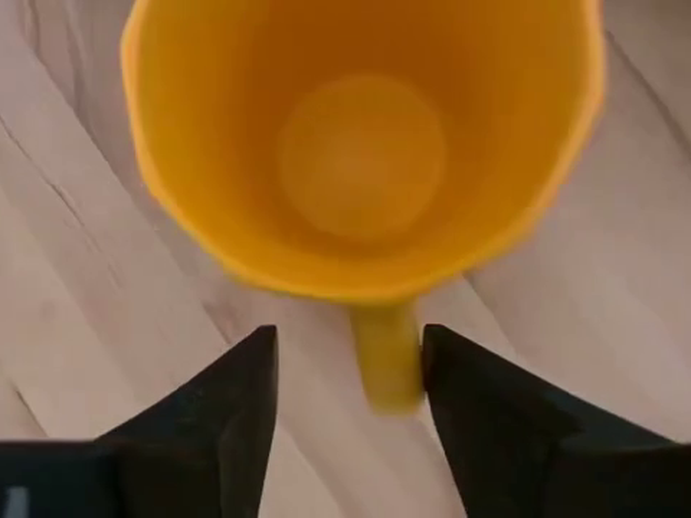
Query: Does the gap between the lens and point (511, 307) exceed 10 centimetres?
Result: Yes.
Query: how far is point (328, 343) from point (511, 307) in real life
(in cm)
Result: Straight line: 7.1 centimetres.
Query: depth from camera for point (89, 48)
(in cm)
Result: 18.9 centimetres, roughly.
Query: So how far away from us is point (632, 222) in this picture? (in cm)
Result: I'd estimate 17.7 centimetres.
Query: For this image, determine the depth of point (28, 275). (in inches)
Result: Approximately 7.6 inches.
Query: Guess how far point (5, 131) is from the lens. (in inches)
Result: 7.6 inches or so.
